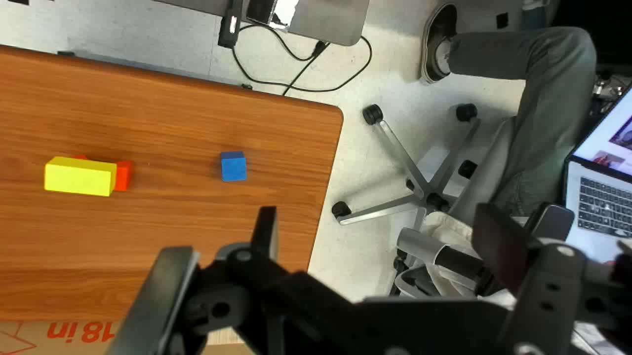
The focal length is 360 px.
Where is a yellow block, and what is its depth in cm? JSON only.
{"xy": [79, 177], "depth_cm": 37.1}
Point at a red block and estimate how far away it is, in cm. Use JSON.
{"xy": [123, 176], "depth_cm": 41.7}
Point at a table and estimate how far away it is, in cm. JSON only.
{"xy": [173, 222], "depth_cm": 47.9}
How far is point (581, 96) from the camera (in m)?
0.71
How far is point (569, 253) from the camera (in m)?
0.12
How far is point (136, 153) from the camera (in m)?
0.43
